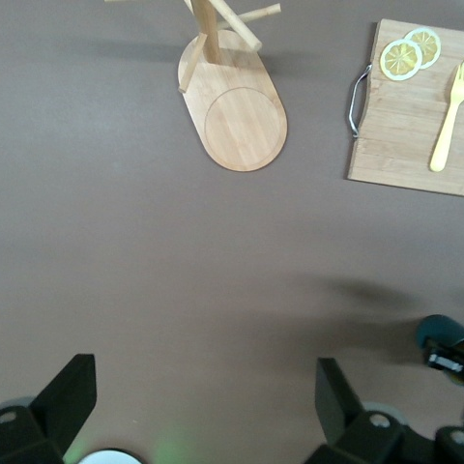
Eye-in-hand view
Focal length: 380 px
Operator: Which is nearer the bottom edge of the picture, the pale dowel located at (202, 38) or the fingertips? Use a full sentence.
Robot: The fingertips are closer to the bottom edge than the pale dowel located at (202, 38).
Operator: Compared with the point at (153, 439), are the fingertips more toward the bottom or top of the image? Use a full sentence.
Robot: The fingertips are closer to the top edge than the point at (153, 439).
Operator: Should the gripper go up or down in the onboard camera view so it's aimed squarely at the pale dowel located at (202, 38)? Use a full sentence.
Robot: To line up on the pale dowel located at (202, 38), the camera view shows the gripper should go up.
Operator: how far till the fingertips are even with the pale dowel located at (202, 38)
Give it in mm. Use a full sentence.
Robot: The fingertips would draw even with the pale dowel located at (202, 38) after a forward move of 301 millimetres.
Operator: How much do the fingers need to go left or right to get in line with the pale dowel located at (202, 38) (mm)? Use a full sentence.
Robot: The lateral offset of the pale dowel located at (202, 38) from the gripper fingertips is 23 millimetres to the left.
